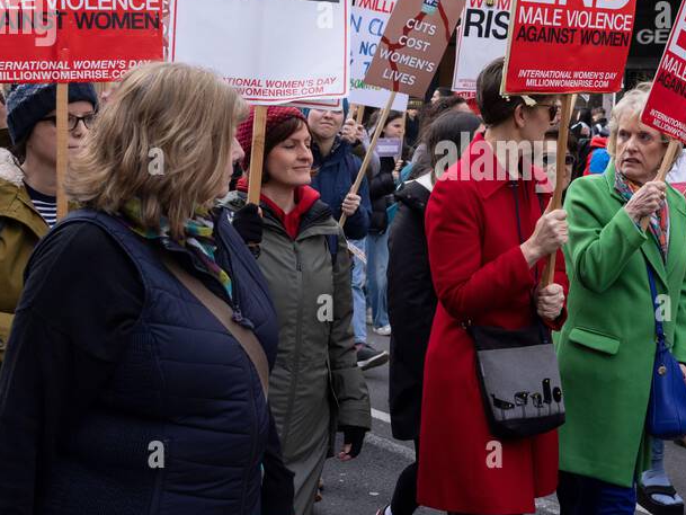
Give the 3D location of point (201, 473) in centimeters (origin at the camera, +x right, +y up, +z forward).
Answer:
(-29, -44, 268)

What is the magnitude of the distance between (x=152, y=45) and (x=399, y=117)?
7368 millimetres

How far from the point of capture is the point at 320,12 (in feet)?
15.2

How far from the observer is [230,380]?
271cm

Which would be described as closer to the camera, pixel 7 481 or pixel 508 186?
pixel 7 481

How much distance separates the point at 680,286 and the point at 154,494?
275cm

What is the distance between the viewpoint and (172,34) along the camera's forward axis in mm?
4409

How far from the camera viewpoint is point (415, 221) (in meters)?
4.75

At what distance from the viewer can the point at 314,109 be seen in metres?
8.69

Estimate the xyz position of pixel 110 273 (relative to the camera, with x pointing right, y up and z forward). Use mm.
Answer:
(-461, -30, 2637)

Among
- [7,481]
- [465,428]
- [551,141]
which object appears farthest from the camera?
[551,141]

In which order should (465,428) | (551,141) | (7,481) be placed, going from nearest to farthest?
(7,481)
(465,428)
(551,141)

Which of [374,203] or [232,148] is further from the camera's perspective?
[374,203]

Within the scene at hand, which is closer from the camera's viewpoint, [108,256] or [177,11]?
[108,256]

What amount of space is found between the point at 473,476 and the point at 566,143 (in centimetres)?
107

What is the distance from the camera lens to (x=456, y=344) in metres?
3.98

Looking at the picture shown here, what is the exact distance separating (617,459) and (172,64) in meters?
2.25

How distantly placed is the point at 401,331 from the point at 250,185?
2.96ft

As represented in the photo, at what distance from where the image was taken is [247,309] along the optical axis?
2.94m

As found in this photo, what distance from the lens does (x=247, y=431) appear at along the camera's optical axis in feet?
9.02

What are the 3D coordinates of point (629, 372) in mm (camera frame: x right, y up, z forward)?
(999, -404, 4400)

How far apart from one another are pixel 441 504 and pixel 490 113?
1288mm

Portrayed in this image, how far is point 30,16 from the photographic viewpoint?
4288 millimetres
